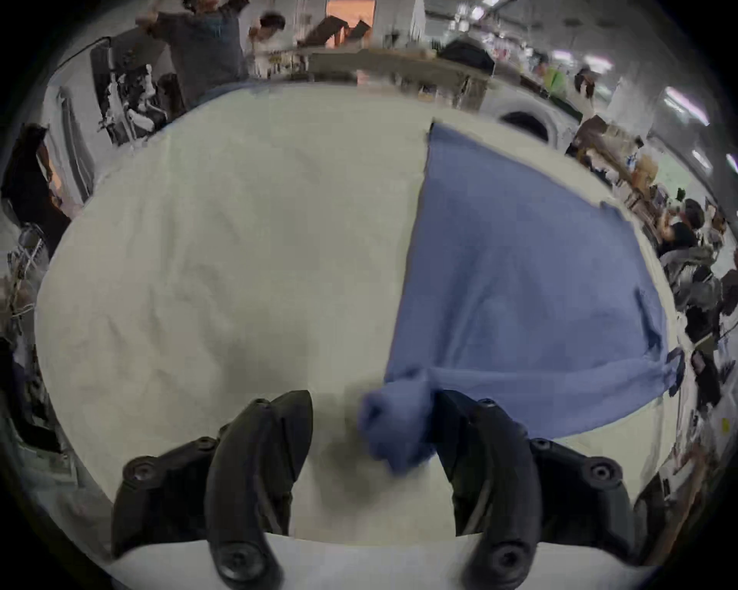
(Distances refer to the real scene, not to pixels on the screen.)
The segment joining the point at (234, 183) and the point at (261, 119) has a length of 18.5cm.
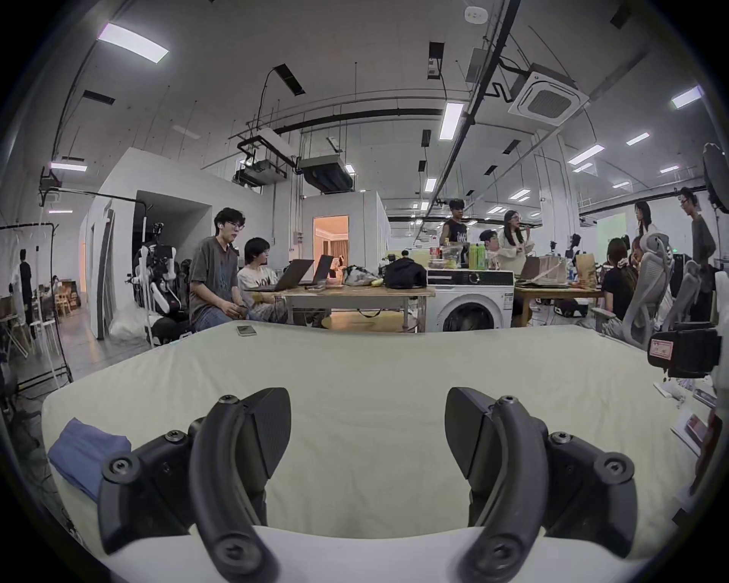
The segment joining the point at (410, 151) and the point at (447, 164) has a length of 200.3cm.
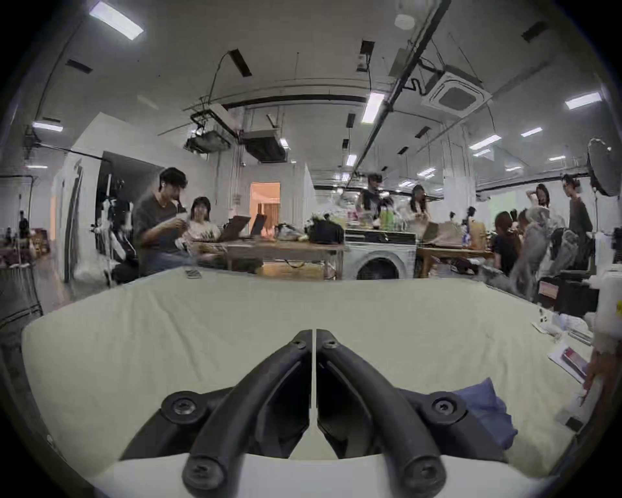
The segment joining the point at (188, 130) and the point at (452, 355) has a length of 690.8cm.
